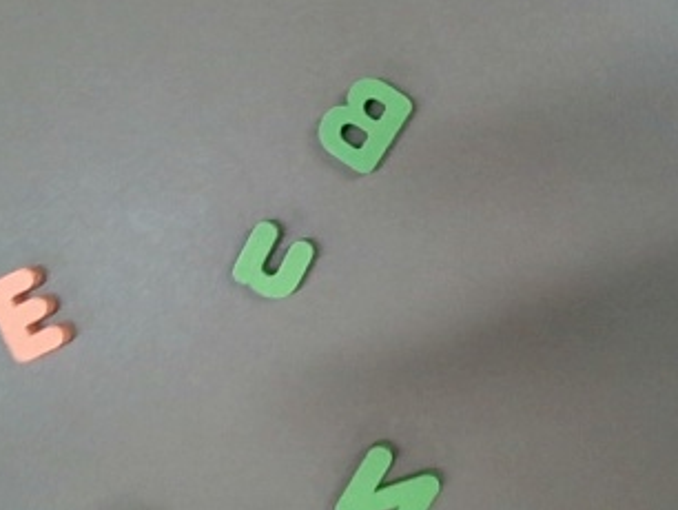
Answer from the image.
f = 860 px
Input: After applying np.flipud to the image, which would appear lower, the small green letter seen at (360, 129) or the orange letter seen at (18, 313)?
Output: the small green letter
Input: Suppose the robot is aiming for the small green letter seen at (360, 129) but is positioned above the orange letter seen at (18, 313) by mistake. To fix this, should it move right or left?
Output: right
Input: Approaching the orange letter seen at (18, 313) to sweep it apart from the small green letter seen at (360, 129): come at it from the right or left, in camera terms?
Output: right
